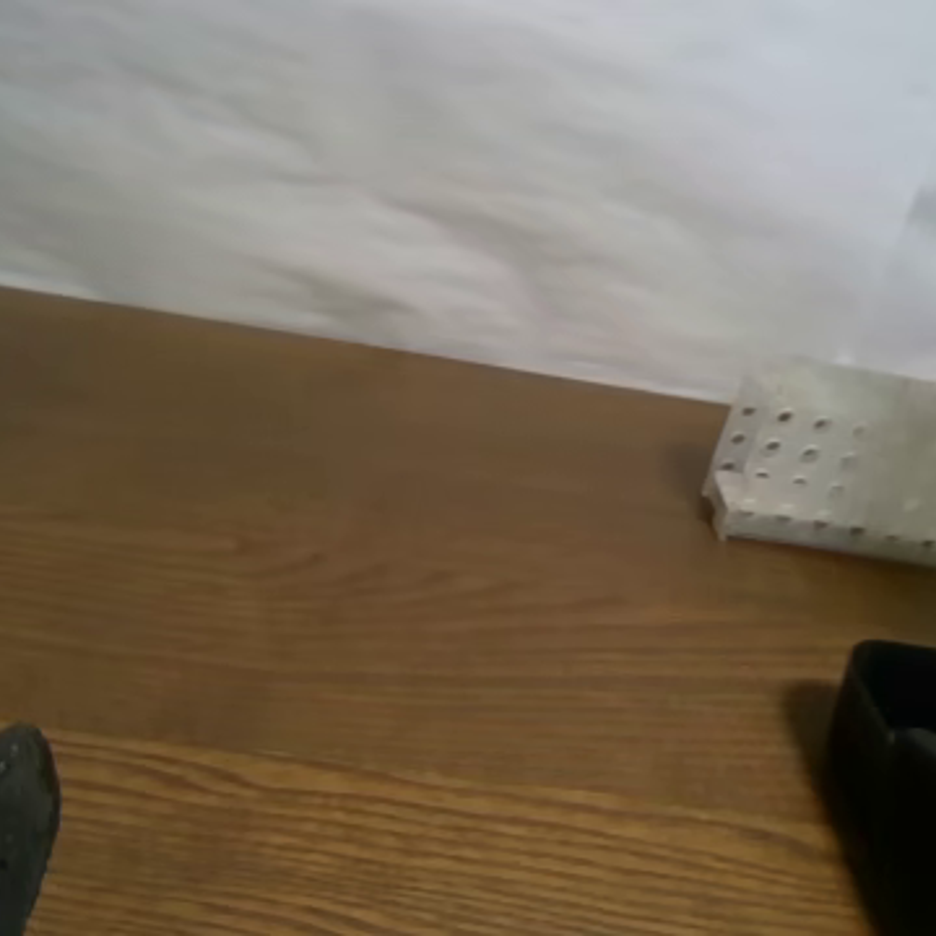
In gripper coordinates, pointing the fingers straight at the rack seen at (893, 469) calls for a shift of 21.8 centimeters to the right and 13.5 centimeters down.
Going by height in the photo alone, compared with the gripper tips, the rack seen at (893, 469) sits higher.
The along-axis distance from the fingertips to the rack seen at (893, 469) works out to 36.2 centimeters.
